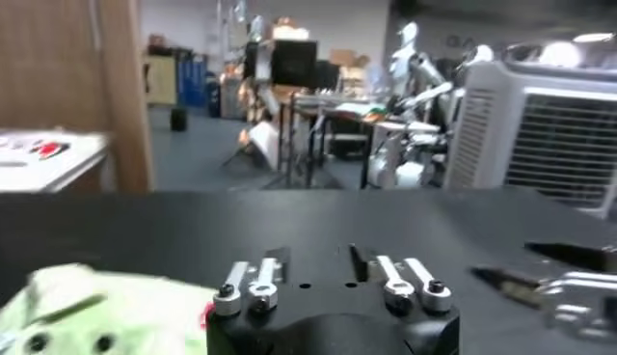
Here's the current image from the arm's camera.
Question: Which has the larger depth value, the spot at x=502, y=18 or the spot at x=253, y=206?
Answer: The spot at x=502, y=18 is farther.

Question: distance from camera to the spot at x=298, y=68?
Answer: 222 centimeters, roughly.

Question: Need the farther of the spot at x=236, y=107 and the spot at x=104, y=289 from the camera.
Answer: I'd go with the spot at x=236, y=107.

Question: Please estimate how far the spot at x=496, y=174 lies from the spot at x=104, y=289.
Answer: Estimated: 138 centimeters.

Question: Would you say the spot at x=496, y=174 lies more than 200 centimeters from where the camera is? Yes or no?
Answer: No

